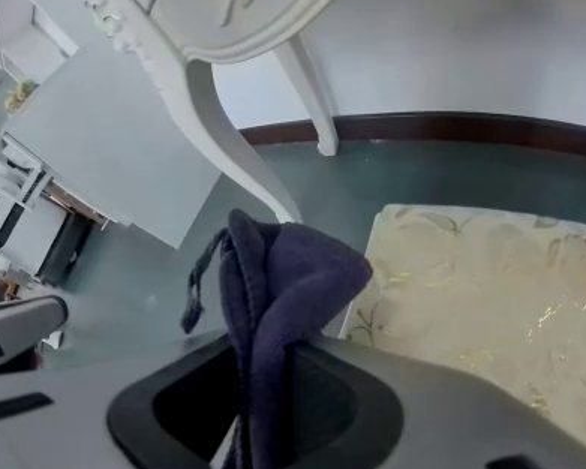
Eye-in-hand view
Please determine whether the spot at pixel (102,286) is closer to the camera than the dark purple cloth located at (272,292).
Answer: no
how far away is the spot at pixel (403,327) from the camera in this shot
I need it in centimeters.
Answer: 11.1 cm
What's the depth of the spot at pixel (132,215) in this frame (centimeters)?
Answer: 67.9 cm
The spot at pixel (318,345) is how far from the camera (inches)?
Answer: 3.4 in
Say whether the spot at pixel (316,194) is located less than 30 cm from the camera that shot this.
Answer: no
